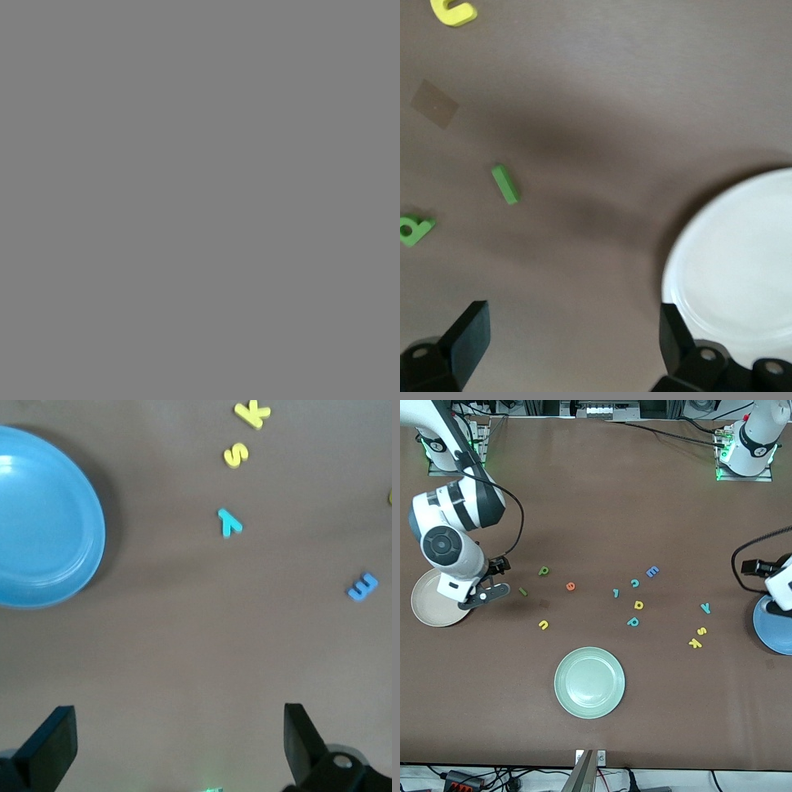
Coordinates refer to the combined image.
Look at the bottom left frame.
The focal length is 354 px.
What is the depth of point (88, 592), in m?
0.437
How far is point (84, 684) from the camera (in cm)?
49.8
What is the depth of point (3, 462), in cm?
36.0
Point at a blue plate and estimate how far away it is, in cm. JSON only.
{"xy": [6, 515], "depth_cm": 38.4}
